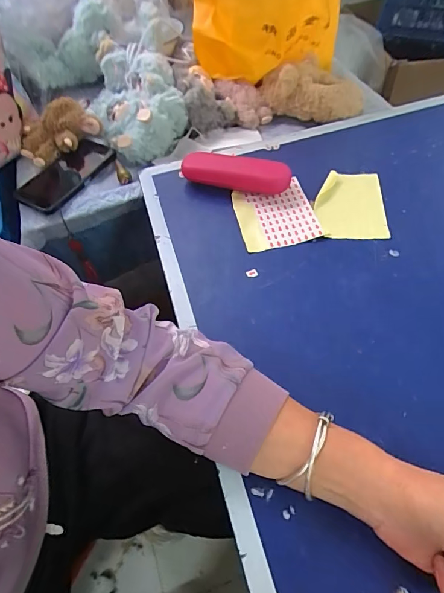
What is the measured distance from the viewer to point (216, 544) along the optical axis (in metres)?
0.758

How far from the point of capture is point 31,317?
0.254 meters

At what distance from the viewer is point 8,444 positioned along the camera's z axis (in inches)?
10.69

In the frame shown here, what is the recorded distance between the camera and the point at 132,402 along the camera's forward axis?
326 mm

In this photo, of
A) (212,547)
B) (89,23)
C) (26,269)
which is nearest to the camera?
(26,269)

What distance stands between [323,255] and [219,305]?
144 millimetres

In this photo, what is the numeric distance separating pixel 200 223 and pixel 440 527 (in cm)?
39.2

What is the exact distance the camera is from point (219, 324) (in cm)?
41.9

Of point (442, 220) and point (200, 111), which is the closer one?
point (442, 220)

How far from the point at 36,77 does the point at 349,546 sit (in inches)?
31.85

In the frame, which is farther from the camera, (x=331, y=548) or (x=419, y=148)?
(x=419, y=148)

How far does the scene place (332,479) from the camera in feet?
0.922

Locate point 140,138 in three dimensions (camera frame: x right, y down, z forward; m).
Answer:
(-0.126, -0.242, 0.584)

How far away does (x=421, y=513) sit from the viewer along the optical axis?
250mm

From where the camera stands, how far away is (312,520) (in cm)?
31.1

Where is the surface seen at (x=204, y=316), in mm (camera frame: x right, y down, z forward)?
(-19, 23, 425)

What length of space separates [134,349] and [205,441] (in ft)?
0.311

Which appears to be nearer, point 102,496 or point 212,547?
point 102,496

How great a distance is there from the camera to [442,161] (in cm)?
55.0

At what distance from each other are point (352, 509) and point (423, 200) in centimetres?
40.2

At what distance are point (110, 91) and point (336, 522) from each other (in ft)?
2.356

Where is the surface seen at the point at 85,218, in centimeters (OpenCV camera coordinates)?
(-20.5, -11.7, 57.1)

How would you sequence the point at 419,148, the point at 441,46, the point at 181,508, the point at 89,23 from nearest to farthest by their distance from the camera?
the point at 181,508
the point at 419,148
the point at 89,23
the point at 441,46
